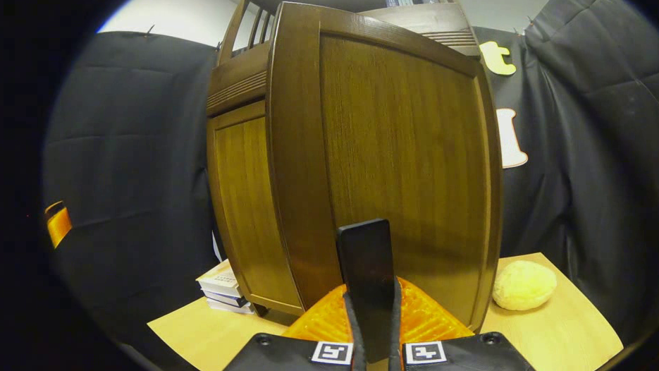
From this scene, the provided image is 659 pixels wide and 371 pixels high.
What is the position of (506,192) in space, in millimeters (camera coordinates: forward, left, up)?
(829, -826, -42)

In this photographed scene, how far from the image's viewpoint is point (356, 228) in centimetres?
13.0

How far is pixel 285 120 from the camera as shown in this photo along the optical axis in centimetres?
13.8

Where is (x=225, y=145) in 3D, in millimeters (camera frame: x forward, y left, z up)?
(451, 231, 95)

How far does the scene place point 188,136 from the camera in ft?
3.19

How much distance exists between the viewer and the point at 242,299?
532 mm

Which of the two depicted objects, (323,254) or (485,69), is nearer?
(323,254)

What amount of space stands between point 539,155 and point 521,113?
0.26 m

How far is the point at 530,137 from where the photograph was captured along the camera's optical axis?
29.41 inches

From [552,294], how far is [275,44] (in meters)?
0.81

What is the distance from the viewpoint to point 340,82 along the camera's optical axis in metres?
0.16

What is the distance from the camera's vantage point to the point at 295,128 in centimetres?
14.2

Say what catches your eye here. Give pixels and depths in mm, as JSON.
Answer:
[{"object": "round bun", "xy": [524, 285], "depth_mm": 341}]

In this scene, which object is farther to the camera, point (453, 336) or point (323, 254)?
point (323, 254)

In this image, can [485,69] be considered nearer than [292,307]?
Yes

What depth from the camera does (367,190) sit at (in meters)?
0.17

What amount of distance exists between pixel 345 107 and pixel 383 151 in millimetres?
51

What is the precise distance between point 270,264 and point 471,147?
1.404ft
